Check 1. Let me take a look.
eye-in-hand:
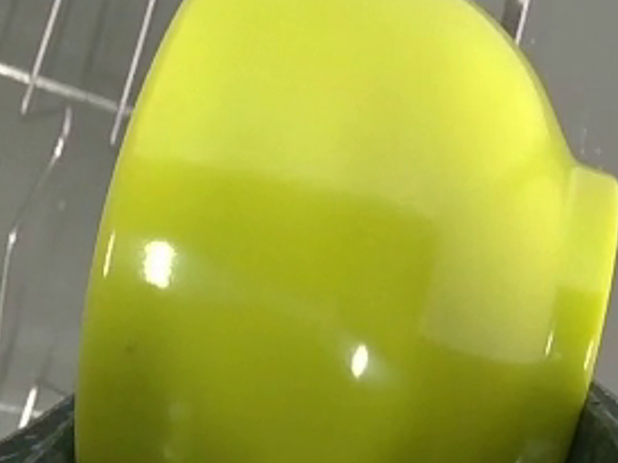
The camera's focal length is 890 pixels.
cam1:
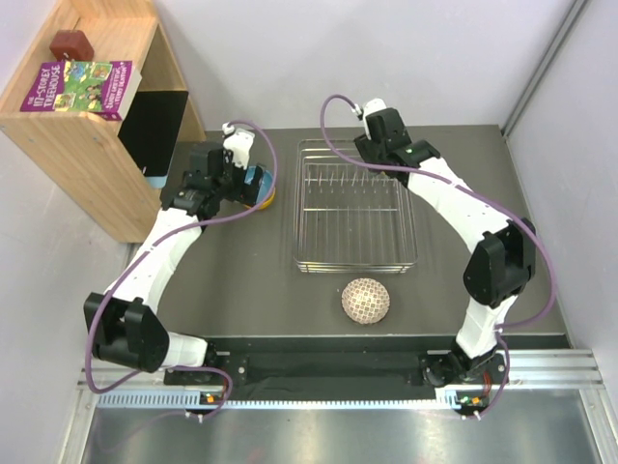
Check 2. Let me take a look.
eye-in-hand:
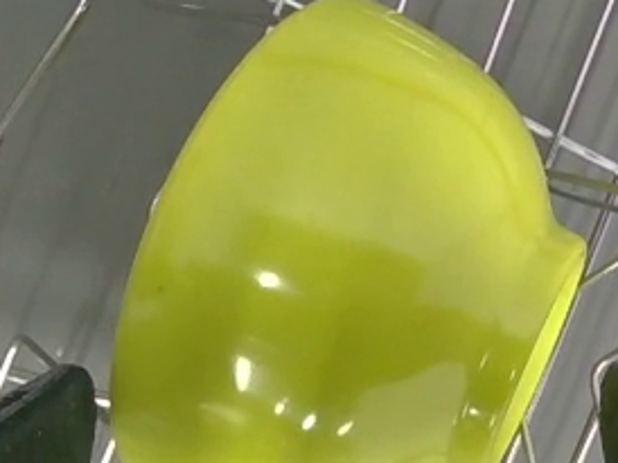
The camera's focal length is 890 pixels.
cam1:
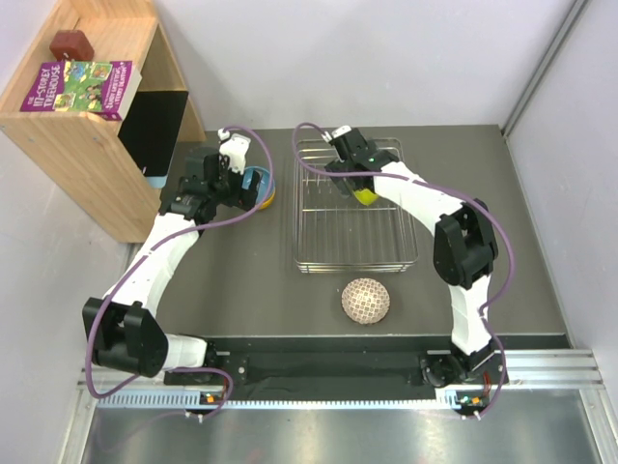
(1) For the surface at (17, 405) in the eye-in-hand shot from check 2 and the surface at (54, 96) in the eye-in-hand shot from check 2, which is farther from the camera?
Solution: surface at (54, 96) in the eye-in-hand shot from check 2
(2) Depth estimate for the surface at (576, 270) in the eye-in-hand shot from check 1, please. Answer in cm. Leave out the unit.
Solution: 11.5
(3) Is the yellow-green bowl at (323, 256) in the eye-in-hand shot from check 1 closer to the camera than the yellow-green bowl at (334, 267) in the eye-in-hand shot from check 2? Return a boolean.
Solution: true
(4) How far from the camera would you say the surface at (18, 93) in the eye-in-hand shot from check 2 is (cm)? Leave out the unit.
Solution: 22.7
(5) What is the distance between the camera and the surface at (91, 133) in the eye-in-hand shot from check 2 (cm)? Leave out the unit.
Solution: 23.4
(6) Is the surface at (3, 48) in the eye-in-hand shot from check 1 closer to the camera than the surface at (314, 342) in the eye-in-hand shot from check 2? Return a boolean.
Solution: false
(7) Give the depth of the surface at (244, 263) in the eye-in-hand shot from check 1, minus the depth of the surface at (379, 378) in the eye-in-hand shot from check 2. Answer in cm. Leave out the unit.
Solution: -5.1
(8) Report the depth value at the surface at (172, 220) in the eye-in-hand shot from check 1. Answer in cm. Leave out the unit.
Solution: 9.8
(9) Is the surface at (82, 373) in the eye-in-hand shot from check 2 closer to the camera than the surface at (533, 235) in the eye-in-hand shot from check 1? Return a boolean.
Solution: false
